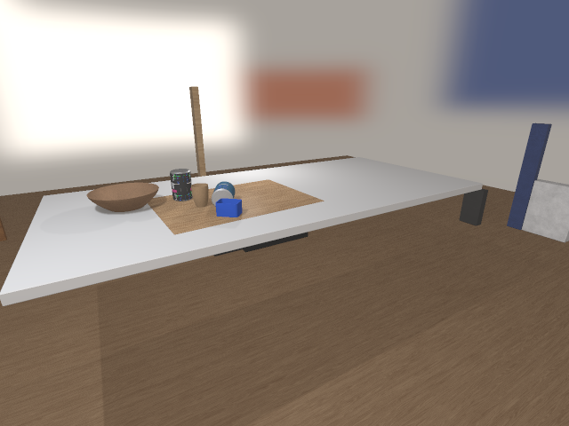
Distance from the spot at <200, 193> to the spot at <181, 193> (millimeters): 120
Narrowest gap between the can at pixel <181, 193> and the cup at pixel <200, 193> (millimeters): 59
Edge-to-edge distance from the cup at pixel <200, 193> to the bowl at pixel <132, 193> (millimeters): 120
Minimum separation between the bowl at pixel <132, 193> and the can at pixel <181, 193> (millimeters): 45
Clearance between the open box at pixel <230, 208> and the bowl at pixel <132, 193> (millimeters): 236
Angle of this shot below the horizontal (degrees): 20
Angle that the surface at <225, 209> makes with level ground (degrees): 90
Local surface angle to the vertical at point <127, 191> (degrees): 43
